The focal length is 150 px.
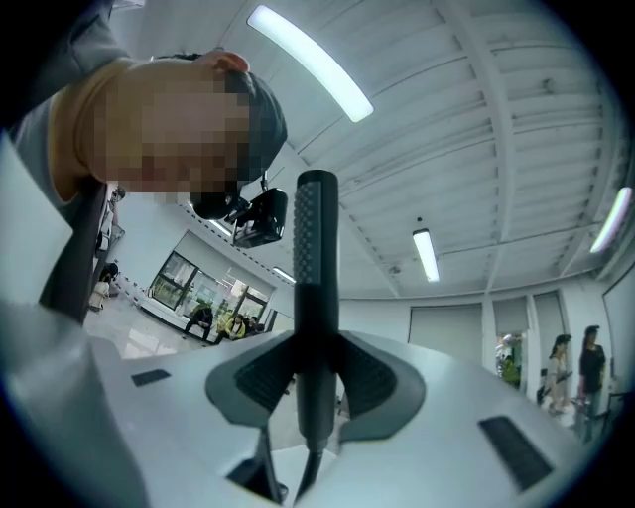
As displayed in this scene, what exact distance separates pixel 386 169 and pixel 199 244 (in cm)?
476.2

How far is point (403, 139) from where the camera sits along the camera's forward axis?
3.306 ft

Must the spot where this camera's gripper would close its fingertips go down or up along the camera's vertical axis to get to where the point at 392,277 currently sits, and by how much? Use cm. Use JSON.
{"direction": "down", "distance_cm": 37.8}

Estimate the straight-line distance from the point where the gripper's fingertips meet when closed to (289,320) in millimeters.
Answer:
5241

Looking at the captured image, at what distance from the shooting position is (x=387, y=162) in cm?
123.1

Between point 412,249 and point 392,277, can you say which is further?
point 392,277

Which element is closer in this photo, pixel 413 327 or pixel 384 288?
pixel 413 327

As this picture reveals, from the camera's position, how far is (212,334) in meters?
3.338

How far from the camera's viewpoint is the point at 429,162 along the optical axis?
3.515ft

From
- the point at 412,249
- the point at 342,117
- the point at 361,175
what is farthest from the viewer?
the point at 412,249

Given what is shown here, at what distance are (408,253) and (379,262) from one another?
0.499 meters

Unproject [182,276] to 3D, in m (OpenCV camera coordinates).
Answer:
(-3.757, 0.559, 3.234)

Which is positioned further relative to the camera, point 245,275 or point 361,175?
point 245,275

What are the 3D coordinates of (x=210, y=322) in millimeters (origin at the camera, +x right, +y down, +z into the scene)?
(-2760, 1706, 3135)

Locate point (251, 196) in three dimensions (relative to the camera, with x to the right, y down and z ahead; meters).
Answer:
(-1.081, -0.940, 2.177)

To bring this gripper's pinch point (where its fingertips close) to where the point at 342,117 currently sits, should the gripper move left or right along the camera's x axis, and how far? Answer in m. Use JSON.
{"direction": "right", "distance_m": 0.209}

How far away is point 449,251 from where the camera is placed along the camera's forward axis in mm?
1808

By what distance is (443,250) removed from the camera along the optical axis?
185.2cm

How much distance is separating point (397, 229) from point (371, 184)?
754mm

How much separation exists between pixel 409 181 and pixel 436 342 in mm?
2971

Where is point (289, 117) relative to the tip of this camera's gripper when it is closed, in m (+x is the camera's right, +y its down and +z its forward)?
(-0.280, -1.368, 1.003)

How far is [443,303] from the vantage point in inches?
100.31

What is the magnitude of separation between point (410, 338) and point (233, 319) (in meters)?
4.438

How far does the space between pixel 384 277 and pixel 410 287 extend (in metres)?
0.924

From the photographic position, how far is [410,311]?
9.670 feet

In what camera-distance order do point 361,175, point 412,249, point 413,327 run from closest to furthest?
point 361,175, point 412,249, point 413,327

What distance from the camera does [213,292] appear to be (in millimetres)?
3810
